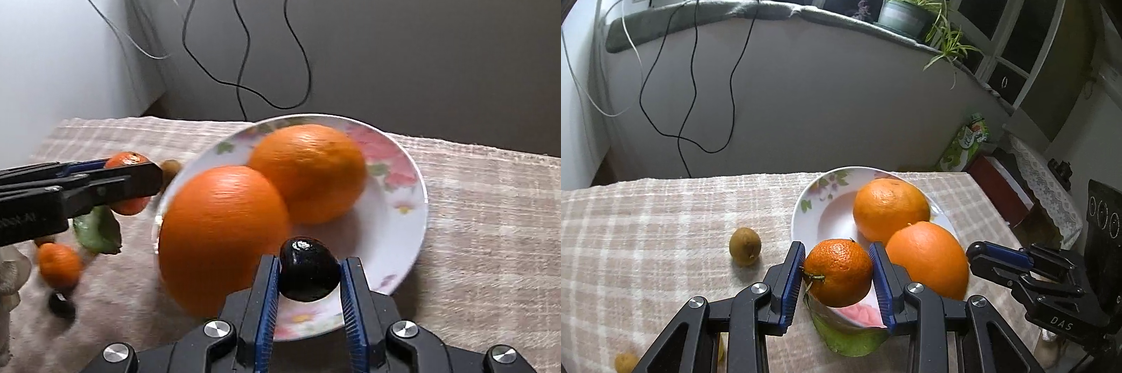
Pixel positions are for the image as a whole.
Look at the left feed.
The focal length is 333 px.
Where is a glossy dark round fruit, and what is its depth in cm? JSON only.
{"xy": [309, 267], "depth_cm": 11.4}
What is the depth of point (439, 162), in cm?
25.1
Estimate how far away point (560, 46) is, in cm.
37.6
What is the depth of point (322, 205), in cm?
18.4
